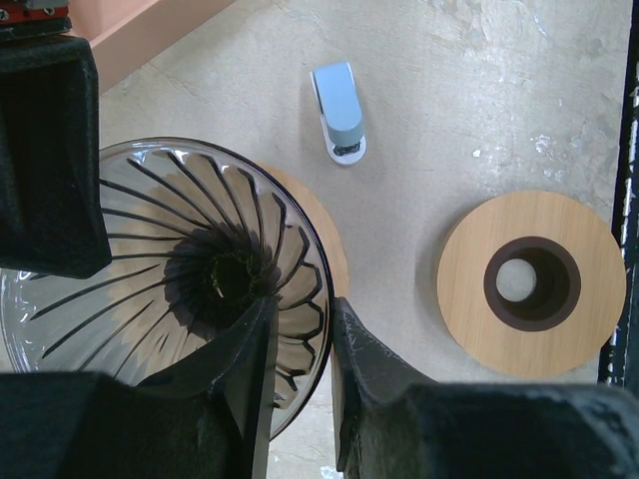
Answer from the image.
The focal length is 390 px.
**Question:** In this photo, does the point at [207, 87] lie less than 40 centimetres from the point the shot was taken from?
**Answer:** Yep

**Question:** If I drew a straight line from the point at [206, 187] to the point at [441, 356], how long would it be (centimetres)? No need to be exact.
**Answer:** 20 centimetres

**Question:** Which is the more faraway one, the point at [127, 215] or the point at [441, 356]?
**Answer:** The point at [441, 356]

**Question:** I'm checking: the point at [347, 189] further than 47 centimetres from the camera?
**Answer:** Nope

**Question:** what depth is the point at [263, 229] at
I need it in centimetres. No need to be exact.
**Answer:** 17 centimetres

